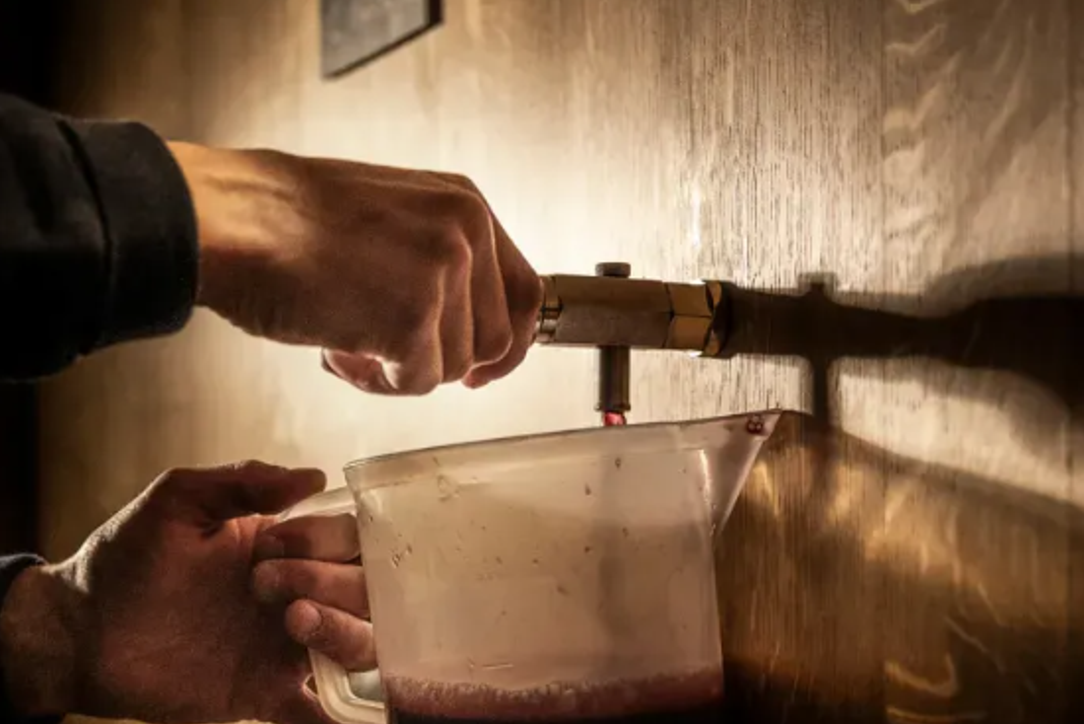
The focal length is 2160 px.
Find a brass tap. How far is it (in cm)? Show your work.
Pixel: (631, 314)
Edge pixels: (542, 308), (722, 322)
Size in the image = sqrt((722 - 542)**2 + (322 - 308)**2) = 181 px
Actual size ~ 7.8 cm
Distance = focal length * actual size / size in the image = 2160 * 7.8 / 181 = 93.1 cm
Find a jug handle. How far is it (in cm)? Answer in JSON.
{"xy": [320, 663], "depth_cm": 97.8}
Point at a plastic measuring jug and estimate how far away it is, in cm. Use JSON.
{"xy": [546, 634], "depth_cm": 83.2}
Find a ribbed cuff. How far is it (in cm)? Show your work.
Pixel: (140, 229)
Edge pixels: (123, 121), (158, 332)
Size in the image = sqrt((158 - 123)**2 + (332 - 121)**2) = 214 px
Actual size ~ 8.4 cm
Distance = focal length * actual size / size in the image = 2160 * 8.4 / 214 = 84.8 cm
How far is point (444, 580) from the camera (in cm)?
85.2
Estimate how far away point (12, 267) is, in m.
0.83
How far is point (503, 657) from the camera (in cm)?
83.7
